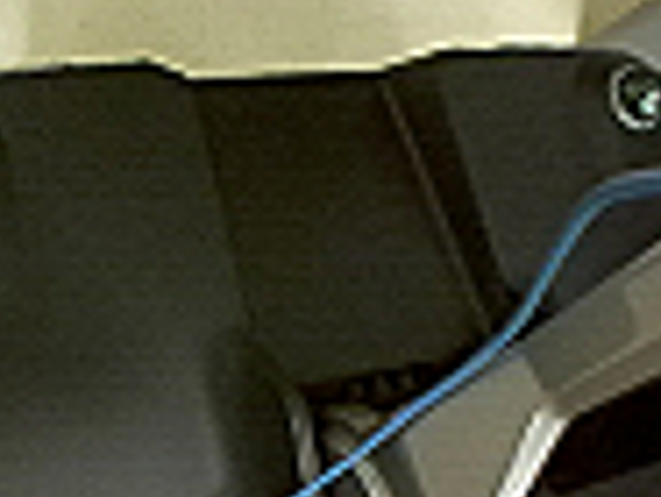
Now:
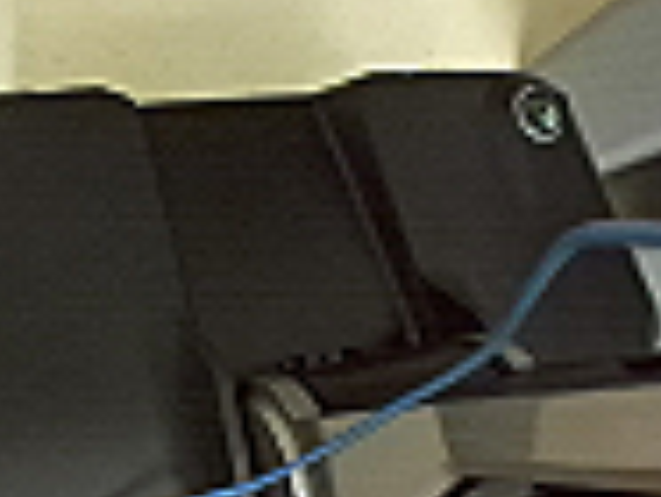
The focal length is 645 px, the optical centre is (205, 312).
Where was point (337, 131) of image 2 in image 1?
[407, 114]
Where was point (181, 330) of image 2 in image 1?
[240, 345]
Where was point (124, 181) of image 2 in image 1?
[175, 170]
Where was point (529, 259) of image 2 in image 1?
[620, 263]
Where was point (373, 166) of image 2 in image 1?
[450, 155]
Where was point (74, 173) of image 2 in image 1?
[118, 161]
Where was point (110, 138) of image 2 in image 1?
[159, 119]
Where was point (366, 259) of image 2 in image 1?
[438, 260]
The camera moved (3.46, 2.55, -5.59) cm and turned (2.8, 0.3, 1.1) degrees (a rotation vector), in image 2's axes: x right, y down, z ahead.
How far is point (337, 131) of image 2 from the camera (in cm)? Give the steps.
In image 1: (407, 114)
Lens distortion: small
Corrected for the turn = (407, 114) rotated by (-2.8, -0.3, -1.1) degrees = (397, 145)
Parallax in x = 397 - 337 = 60 px
Pixels from centre = 397 - 205 = 192 px
Depth = (focal length * move right - pixels from centre * move ahead) / parallax = (645 * 3.46 - 192 * (-5.59)) / 60 = (2231.7 - (-1073.28)) / 60 = 3304.98 / 60 = 55.1 cm
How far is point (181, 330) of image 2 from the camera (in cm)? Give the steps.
In image 1: (240, 345)
Lens distortion: small
Corrected for the turn = (240, 345) rotated by (-2.8, -0.3, -1.1) degrees = (238, 376)
Parallax in x = 238 - 181 = 57 px
Pixels from centre = 238 - 205 = 33 px
Depth = (focal length * move right - pixels from centre * move ahead) / parallax = (645 * 3.46 - 33 * (-5.59)) / 57 = (2231.7 - (-184.47)) / 57 = 2416.17 / 57 = 42.4 cm
